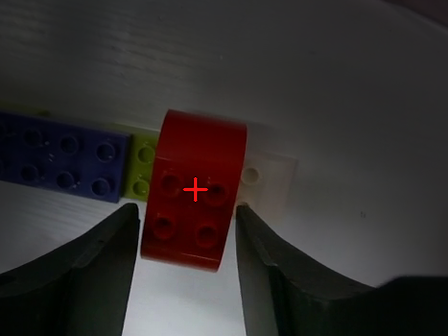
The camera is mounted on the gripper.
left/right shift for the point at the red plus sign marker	right 0.004m
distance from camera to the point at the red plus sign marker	0.134m
